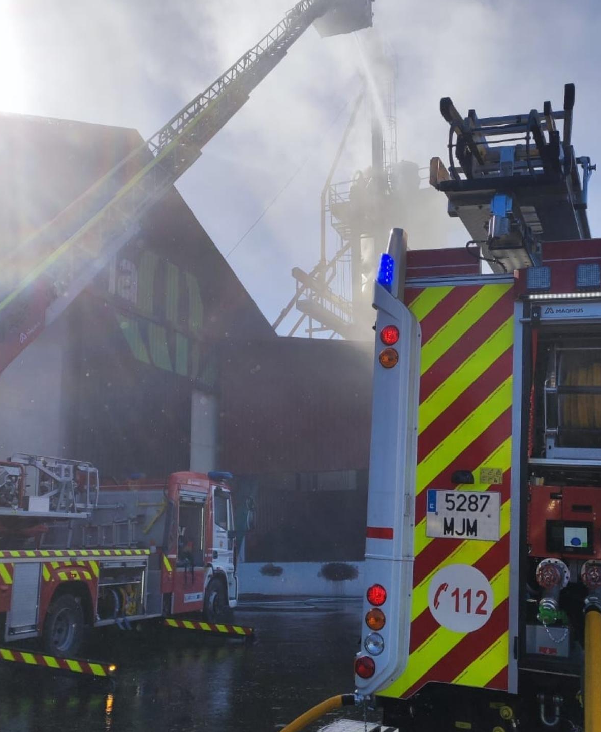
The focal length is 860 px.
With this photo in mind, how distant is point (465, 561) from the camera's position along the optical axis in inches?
170

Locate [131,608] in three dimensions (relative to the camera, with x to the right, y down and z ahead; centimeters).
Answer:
(-246, 355, 1263)

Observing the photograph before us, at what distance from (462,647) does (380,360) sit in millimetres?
1515

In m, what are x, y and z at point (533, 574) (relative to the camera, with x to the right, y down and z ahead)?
(1.27, 1.13, 4.62)

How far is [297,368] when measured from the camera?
93.0 feet

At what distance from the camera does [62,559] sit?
10776 mm

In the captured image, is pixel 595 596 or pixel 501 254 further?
pixel 501 254

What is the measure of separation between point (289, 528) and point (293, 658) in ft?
51.3

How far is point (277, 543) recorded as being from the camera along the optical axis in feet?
88.9

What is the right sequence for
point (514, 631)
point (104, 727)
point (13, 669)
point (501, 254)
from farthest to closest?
point (13, 669) → point (104, 727) → point (501, 254) → point (514, 631)

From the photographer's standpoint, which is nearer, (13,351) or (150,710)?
(150,710)

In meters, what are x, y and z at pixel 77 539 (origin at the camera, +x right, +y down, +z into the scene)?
(-3.25, 2.53, 12.65)

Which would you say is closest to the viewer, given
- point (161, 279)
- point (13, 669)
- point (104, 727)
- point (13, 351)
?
point (104, 727)

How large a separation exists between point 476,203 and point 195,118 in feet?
58.1

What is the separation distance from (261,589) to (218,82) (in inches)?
551

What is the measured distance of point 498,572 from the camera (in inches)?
168

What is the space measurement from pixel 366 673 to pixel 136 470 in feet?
62.1

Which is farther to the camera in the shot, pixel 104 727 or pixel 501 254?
pixel 104 727

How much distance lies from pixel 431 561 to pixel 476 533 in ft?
0.91

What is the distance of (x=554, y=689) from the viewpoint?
4.13 meters

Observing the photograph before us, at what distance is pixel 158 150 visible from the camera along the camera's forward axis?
839 inches

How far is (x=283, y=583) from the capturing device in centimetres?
2429

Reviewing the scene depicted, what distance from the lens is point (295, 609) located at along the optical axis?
20067mm
